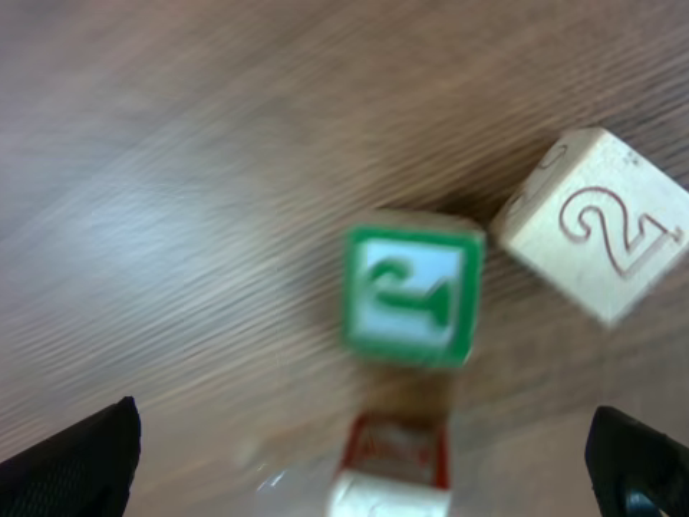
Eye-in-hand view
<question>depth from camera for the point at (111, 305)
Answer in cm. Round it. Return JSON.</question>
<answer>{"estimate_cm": 15}</answer>
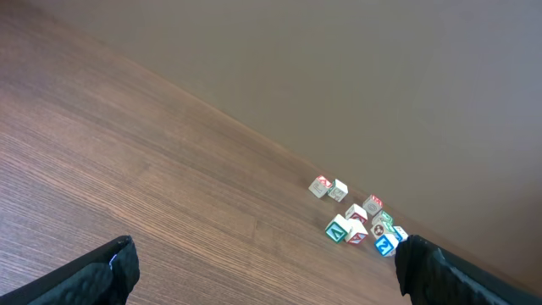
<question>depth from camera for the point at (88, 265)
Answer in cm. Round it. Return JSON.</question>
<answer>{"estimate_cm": 7}</answer>
